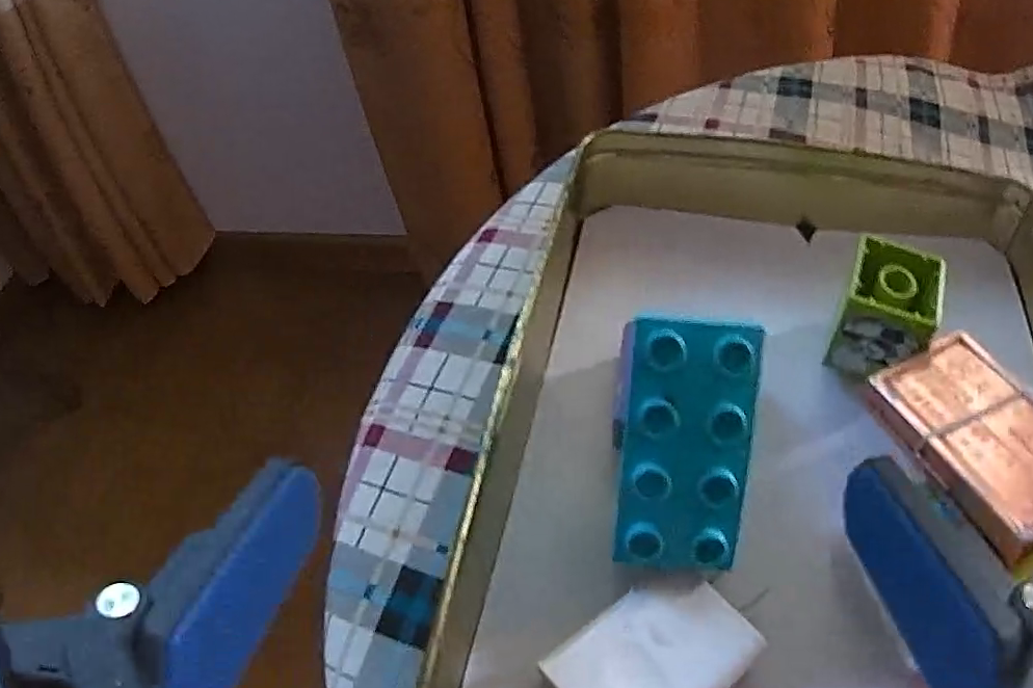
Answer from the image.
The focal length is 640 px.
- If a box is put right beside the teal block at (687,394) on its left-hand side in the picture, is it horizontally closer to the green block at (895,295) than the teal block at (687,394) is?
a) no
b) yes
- a) no
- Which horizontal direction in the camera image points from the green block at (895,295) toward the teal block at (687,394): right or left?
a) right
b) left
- b) left
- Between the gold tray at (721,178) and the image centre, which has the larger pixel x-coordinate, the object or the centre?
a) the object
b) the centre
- a) the object
